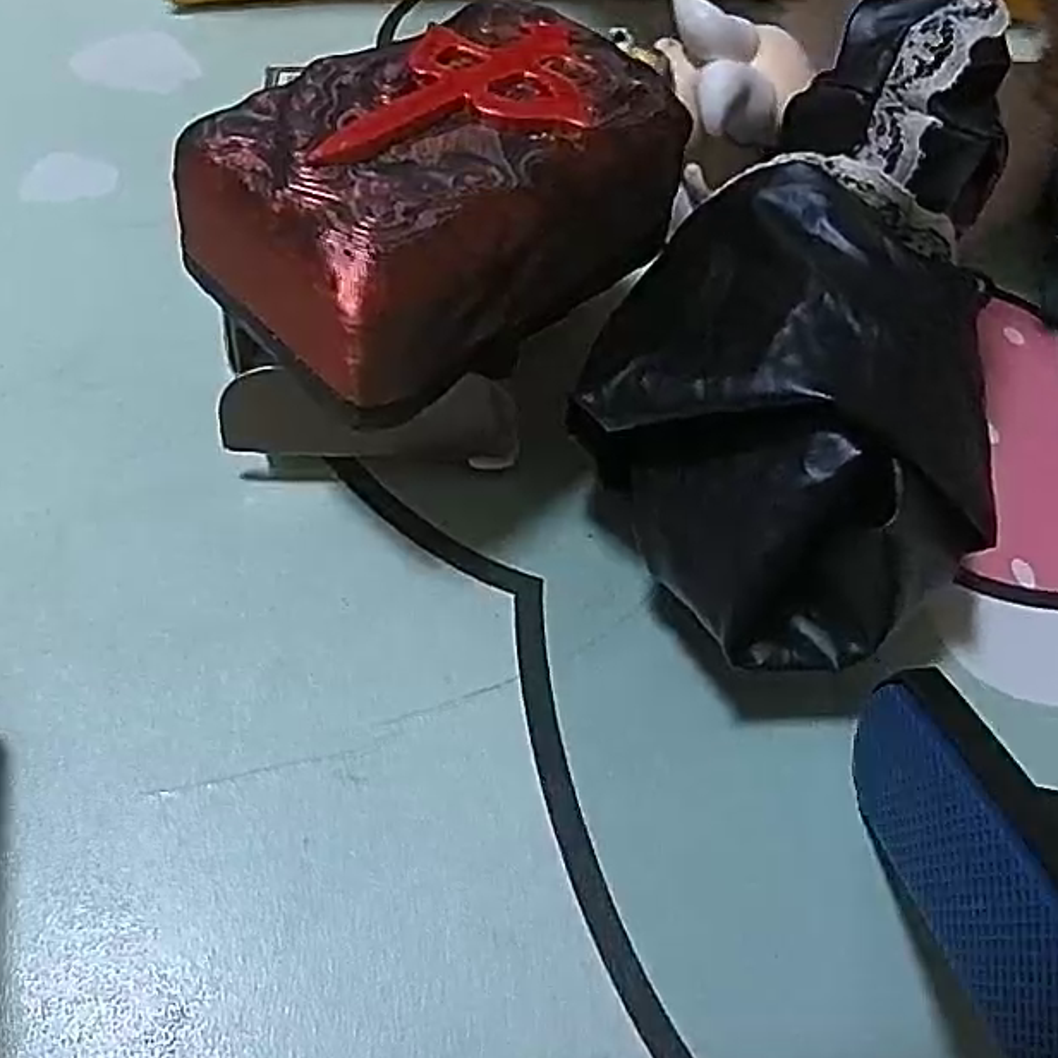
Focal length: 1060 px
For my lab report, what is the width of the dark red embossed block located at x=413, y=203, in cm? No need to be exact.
About 4 centimeters.
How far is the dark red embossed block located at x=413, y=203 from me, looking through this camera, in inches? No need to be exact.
About 4 inches.
